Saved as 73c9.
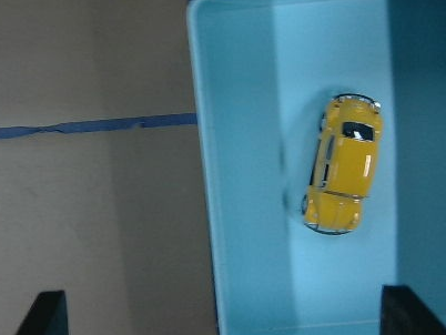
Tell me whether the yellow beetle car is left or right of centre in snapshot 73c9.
right
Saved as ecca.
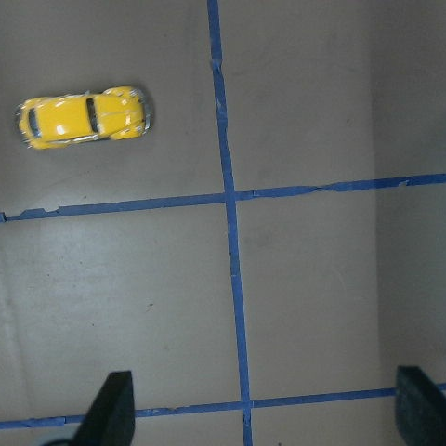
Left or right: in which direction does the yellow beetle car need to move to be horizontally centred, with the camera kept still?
right
